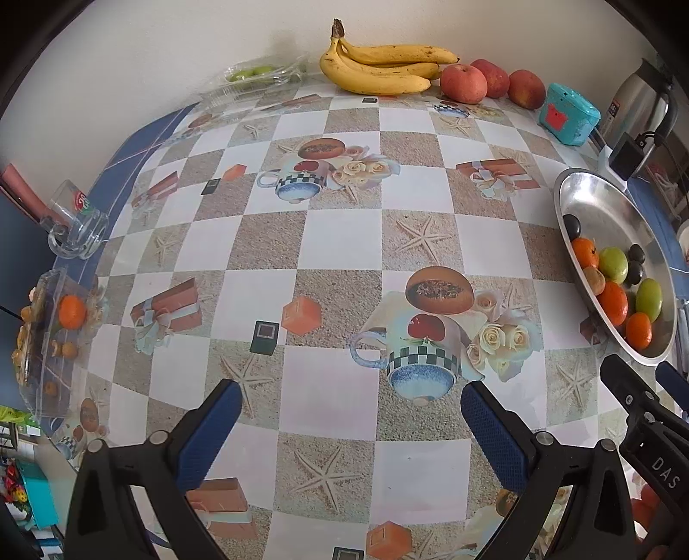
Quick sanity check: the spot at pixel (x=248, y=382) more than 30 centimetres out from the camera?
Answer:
nope
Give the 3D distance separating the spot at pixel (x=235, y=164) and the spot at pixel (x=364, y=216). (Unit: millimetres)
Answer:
182 millimetres
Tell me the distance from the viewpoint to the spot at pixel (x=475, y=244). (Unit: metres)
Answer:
0.203 metres
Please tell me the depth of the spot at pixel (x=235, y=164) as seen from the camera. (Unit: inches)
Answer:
10.5 inches
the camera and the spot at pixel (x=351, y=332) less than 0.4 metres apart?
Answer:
yep
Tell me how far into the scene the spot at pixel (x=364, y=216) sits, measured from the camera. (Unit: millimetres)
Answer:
220 millimetres
